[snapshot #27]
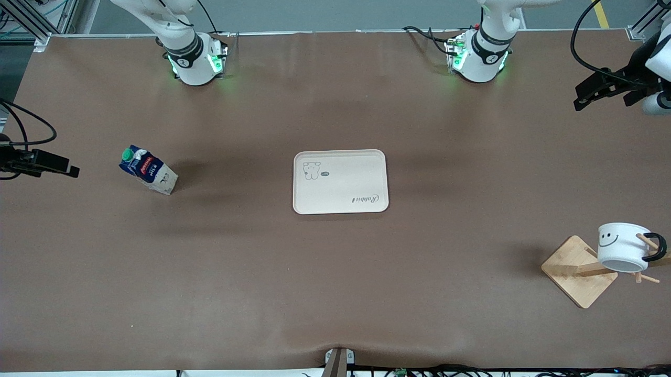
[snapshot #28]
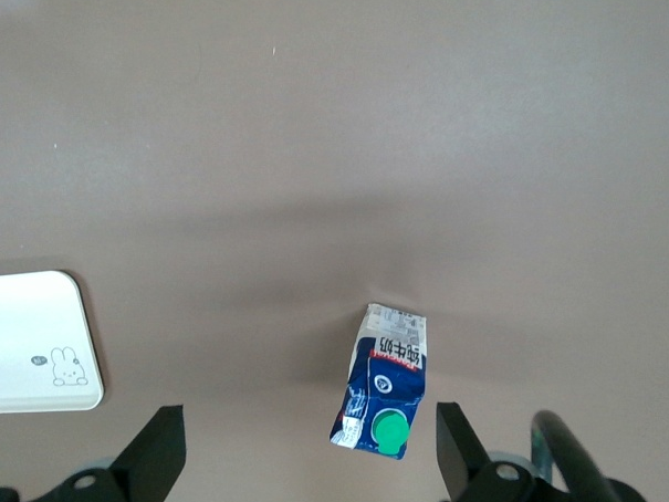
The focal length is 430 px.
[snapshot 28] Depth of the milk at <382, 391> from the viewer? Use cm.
37.2 cm
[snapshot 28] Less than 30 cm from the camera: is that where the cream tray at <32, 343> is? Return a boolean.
false
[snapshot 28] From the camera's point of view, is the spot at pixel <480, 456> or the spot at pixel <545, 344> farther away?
the spot at pixel <545, 344>
